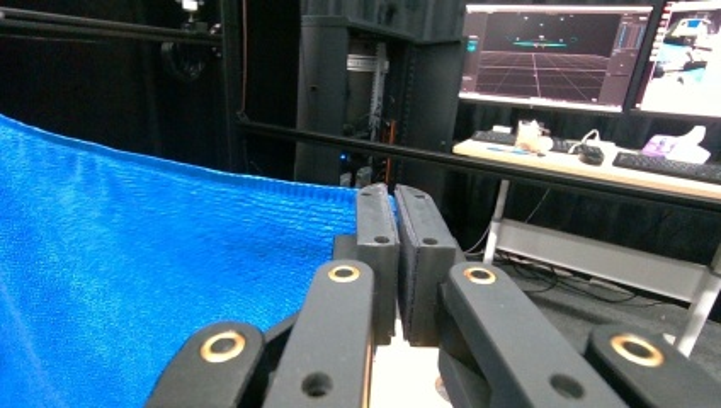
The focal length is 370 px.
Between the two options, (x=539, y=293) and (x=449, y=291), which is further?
(x=539, y=293)

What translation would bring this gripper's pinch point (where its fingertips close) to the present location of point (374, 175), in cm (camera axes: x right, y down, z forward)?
(7.8, -16.7, 202.6)

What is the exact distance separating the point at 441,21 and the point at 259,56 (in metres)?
1.069

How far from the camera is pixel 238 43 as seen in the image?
4.517 ft

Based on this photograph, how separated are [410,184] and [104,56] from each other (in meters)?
1.378

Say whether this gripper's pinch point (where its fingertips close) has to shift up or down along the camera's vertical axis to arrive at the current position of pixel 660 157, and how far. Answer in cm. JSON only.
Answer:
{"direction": "up", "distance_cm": 15.2}

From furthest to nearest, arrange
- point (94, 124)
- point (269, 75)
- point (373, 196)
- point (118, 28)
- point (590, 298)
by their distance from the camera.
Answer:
point (590, 298) > point (269, 75) > point (94, 124) > point (118, 28) > point (373, 196)

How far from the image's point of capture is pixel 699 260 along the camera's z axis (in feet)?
5.273

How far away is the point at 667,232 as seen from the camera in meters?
1.630

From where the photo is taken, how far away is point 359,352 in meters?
0.052

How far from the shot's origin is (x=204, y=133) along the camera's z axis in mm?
1509

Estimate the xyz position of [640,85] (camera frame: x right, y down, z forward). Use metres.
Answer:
(0.963, -0.405, 1.259)

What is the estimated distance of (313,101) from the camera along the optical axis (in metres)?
1.594

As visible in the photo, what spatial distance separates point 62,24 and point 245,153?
72.3 centimetres

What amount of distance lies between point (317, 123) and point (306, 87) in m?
0.155

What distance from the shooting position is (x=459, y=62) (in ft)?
4.625

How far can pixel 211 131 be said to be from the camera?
153.6 cm

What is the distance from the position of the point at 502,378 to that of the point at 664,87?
1587 millimetres

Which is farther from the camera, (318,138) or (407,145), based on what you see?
(407,145)

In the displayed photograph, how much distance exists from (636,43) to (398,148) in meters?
0.904

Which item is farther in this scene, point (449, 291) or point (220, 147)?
point (220, 147)

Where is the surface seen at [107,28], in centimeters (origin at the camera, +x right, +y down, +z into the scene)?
(-70.7, -49.4, 102.9)

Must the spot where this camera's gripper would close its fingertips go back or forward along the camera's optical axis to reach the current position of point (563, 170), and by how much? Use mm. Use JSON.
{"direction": "forward", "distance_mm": 954}

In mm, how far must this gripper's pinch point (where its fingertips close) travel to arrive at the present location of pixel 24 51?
1325

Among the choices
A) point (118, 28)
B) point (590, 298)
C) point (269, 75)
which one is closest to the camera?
point (118, 28)

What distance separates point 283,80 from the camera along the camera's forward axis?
1.407 metres

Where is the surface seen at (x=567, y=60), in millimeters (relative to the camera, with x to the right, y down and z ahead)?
(753, -522, 1334)
